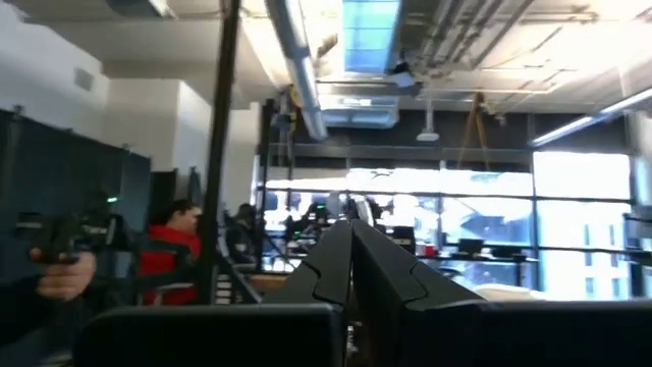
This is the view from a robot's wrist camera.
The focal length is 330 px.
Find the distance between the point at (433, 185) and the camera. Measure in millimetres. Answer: Approximately 4317mm
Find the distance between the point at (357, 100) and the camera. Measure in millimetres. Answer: Approximately 3732mm
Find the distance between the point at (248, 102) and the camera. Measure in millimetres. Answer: Approximately 4054mm
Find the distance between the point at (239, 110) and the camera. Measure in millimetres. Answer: Approximately 3904mm
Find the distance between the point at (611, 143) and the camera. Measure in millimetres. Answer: Approximately 4135mm
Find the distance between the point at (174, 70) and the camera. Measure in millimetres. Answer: Approximately 3763mm
